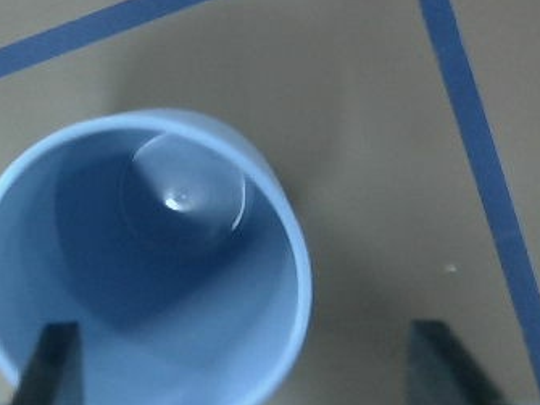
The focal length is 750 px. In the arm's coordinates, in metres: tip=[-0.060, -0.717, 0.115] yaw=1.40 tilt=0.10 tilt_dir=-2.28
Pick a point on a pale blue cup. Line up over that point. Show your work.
Pale blue cup: pixel (144, 226)
Spot straight below the gripper: (259, 235)
Offset right in the image ≈ -0.043 m
Offset up in the image ≈ 0.000 m
Image right, in the arm's axes = (cos(yaw), sin(yaw)) = (cos(1.40), sin(1.40)) = (0.170, 0.985)
Image up, in the arm's axes = (-sin(yaw), cos(yaw)) = (-0.985, 0.170)
Move = offset right * image right + offset up * image up = -0.043 * (0.170, 0.985) + 0.000 * (-0.985, 0.170) = (-0.007, -0.042) m
New position = tip + move = (-0.060, -0.717) + (-0.007, -0.042) = (-0.067, -0.759) m
Distance to move = sqrt((-0.007)^2 + (-0.042)^2) = 0.043 m
Lined up to begin with (within 0.02 m)? 0.043 >= 0.02, so no
